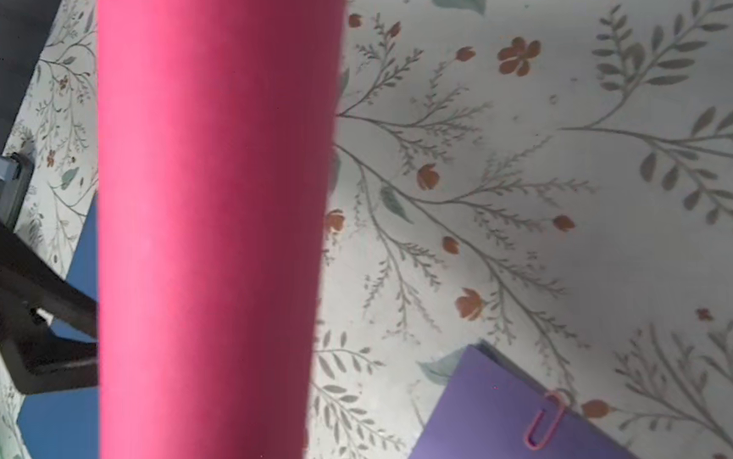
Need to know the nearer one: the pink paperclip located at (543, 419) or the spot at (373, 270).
pink paperclip located at (543, 419)
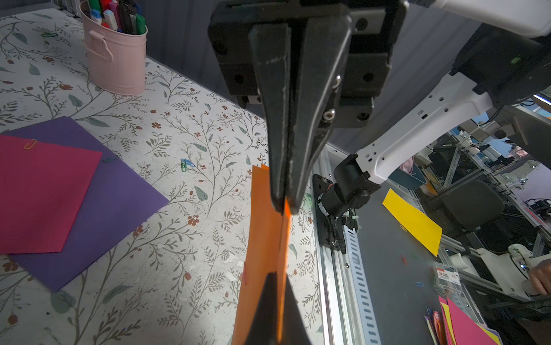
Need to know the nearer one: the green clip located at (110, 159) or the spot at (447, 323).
green clip located at (110, 159)
